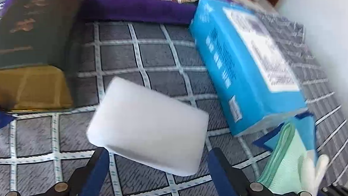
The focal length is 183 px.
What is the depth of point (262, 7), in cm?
40.7
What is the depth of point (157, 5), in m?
0.194
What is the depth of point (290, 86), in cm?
15.0
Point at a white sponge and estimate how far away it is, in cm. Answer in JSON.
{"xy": [150, 129], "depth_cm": 12.1}
